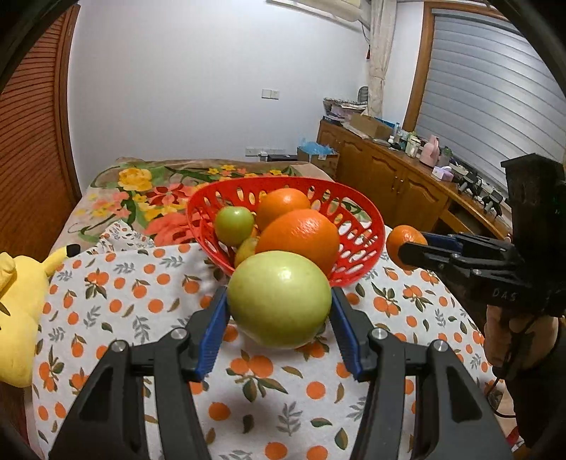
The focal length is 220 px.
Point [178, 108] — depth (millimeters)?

1515 mm

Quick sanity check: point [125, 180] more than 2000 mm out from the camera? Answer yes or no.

No

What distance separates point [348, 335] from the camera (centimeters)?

7.8 cm

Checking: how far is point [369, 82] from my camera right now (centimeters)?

158.1 cm

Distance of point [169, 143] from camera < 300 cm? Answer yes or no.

Yes

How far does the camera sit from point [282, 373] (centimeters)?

19.5 cm

